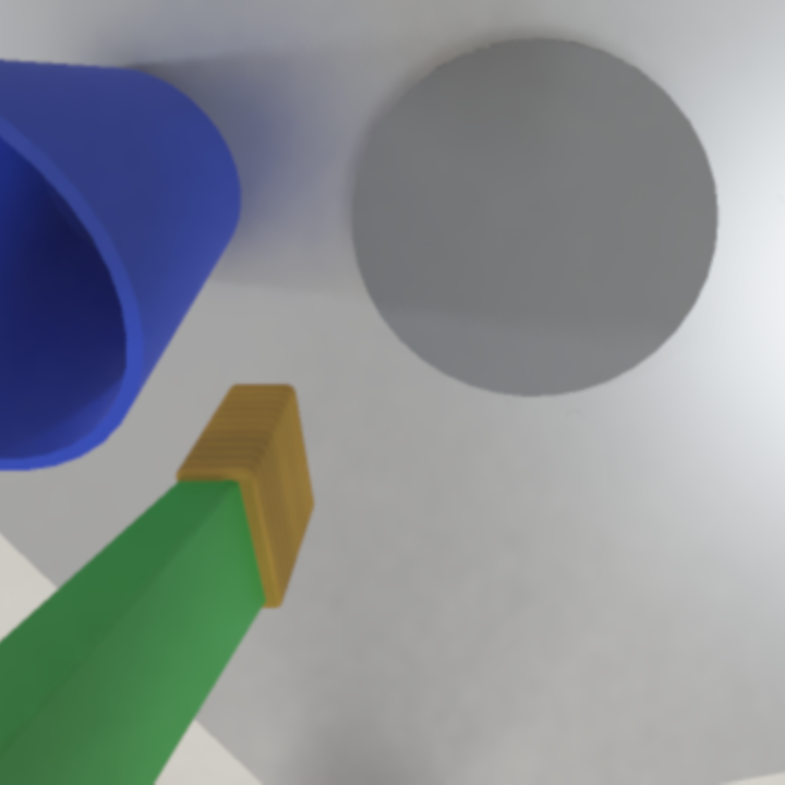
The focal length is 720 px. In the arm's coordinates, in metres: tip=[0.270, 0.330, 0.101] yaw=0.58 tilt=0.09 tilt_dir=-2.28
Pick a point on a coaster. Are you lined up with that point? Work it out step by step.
Coaster: at (535, 216)
Going straight down, the gripper lands at: (558, 231)
Gap right in the picture: about -0.006 m
Gap up in the picture: about 0.003 m
Picture right, in the arm's axes = (cos(yaw), sin(yaw)) = (cos(0.58), sin(0.58)) = (0.836, 0.548)
Picture up, in the arm's axes = (-sin(yaw), cos(yaw)) = (-0.548, 0.836)
Move = gap right * picture right + gap up * picture up = -0.006 * (0.836, 0.548) + 0.003 * (-0.548, 0.836) = (-0.007, -0.001) m
Goal = tip + move = (0.270, 0.330) + (-0.007, -0.001) = (0.263, 0.329) m
Length of the move = sqrt((-0.007)^2 + (-0.001)^2) = 0.007 m
Lined up (within 0.02 m)? 0.007 < 0.02, so yes
